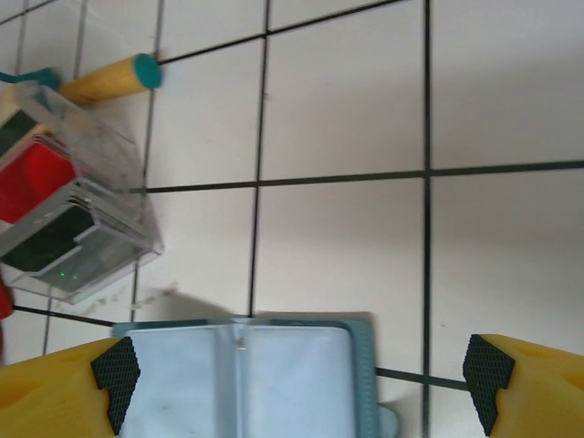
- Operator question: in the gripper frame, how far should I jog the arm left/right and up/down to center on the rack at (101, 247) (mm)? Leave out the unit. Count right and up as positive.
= [-127, -47]
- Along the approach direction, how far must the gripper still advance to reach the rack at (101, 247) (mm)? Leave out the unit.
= 134
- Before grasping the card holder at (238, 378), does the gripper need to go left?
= yep
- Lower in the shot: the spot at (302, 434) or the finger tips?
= the spot at (302, 434)
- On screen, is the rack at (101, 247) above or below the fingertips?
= above
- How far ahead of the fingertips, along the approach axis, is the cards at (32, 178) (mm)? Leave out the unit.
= 158
